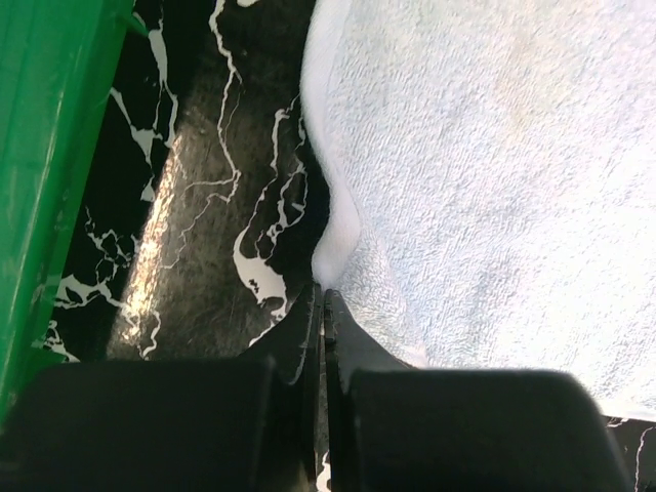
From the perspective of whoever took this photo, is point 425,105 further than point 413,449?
Yes

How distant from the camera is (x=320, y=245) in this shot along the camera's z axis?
0.558ft

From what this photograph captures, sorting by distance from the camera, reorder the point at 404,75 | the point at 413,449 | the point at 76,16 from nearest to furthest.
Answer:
the point at 413,449
the point at 76,16
the point at 404,75

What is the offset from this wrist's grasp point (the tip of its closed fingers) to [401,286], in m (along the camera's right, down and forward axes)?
(0.034, -0.003, 0.031)

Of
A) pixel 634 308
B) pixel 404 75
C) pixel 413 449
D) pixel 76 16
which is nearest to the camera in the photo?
pixel 413 449

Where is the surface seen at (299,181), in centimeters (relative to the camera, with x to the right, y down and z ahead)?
(-1.2, -2.8, 16.3)

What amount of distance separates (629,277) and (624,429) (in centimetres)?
9.9

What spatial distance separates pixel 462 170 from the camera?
17.4 cm

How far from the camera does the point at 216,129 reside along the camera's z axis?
15.2cm

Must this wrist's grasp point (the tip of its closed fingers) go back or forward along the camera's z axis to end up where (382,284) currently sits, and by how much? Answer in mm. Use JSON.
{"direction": "forward", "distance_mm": 27}

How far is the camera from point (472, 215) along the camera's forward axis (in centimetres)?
17.8

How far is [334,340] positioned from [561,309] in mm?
158

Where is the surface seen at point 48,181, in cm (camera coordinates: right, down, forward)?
(-6.5, -1.6, 9.2)

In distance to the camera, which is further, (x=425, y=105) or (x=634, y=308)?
(x=634, y=308)

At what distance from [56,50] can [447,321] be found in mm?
175

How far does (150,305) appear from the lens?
0.166 metres

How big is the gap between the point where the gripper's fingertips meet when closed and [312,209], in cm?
4.0

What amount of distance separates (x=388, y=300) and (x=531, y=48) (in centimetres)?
12.2

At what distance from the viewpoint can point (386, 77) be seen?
0.157 m

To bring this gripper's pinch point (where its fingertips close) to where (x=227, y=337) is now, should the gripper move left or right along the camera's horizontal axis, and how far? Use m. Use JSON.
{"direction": "left", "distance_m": 0.043}

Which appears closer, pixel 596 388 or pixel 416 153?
pixel 416 153

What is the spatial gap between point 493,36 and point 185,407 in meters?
0.180

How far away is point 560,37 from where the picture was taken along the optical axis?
16.5cm

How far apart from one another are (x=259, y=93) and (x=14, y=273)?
99mm

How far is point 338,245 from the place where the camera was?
0.551ft

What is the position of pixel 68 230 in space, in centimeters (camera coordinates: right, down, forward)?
(-9.5, -0.7, 14.3)

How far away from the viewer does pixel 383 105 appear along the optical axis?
159mm
